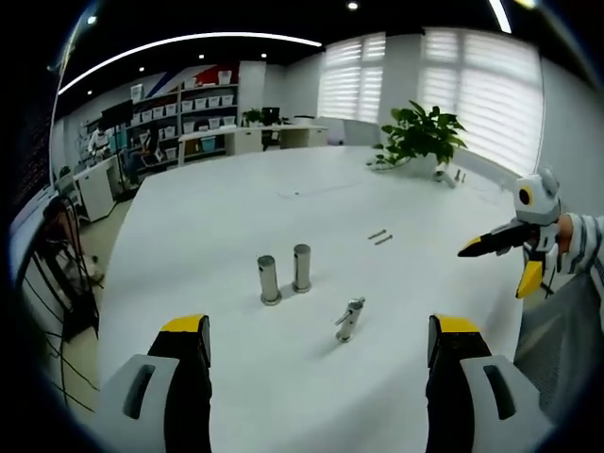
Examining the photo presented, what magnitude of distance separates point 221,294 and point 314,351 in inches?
5.51

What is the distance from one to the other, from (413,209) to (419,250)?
191 millimetres

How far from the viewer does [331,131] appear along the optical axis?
137.53 inches

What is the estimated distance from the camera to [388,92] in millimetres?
2321

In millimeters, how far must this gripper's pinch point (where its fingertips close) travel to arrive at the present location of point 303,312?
119

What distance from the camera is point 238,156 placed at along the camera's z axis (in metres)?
0.886

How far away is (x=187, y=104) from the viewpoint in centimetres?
320.3

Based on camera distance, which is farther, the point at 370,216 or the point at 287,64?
the point at 287,64

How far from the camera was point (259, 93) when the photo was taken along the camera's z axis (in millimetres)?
4075

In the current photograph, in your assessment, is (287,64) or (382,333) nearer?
(382,333)

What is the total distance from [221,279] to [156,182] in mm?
646

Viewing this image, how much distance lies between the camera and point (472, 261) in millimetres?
321

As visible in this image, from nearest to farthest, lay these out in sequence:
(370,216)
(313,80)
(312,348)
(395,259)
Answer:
(312,348) < (395,259) < (370,216) < (313,80)

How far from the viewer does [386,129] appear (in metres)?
0.815

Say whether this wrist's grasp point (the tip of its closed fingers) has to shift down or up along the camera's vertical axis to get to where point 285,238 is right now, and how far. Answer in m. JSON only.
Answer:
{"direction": "up", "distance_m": 0.045}

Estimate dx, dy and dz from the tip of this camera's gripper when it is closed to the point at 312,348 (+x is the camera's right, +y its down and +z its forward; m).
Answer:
(-0.007, 0.068, 0.072)

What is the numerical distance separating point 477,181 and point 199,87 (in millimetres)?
5232

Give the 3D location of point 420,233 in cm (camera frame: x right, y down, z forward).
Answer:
(23.1, 0.6, 39.8)

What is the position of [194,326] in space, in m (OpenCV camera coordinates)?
(-0.063, 0.050, 0.082)

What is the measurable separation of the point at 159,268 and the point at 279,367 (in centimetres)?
24.9

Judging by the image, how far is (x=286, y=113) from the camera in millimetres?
4669

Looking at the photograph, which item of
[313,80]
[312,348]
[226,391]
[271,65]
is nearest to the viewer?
[226,391]

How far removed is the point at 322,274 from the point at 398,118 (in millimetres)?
883

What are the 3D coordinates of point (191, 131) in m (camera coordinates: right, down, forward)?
(-2.924, -2.331, 3.595)

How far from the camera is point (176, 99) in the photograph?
3.028 metres

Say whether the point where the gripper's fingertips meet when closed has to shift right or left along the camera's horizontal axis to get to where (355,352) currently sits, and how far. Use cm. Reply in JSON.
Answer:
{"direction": "right", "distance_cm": 3.9}
